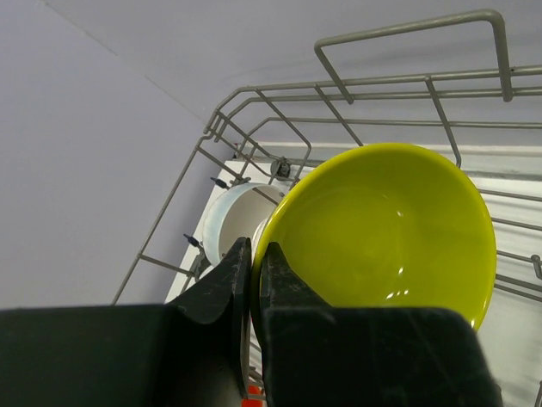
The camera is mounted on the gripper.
- In this picture, how far from the camera is the yellow-green bowl at x=384, y=231 in cm? Roughly is fine. Number only.
= 18
- camera distance: the white bowl at x=231, y=218 less than the rack at x=409, y=27? Return a boolean.
= false
- Estimate how far from the lens pixel x=460, y=102 is. Give it in cm. Roughly is fine. Number only.
= 28
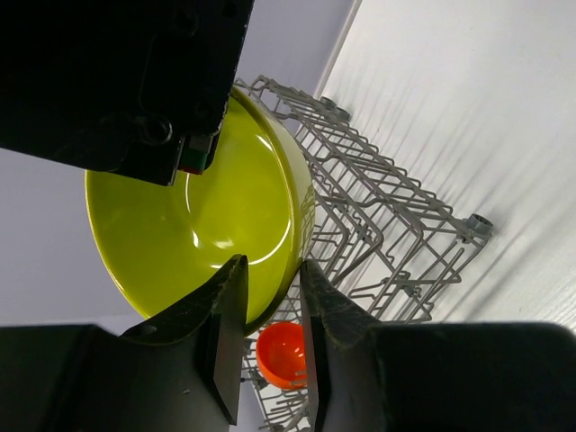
- In this picture, how far from the camera is pixel x=169, y=293 in cm? Roughly is fine. Number only.
= 17
- camera distance: pixel x=487, y=272 less than the bowl at x=207, y=226? Return a boolean.
= false
- Estimate how far from the lens pixel x=187, y=124 is. Give it in cm. Roughly is fine. Number only.
= 7
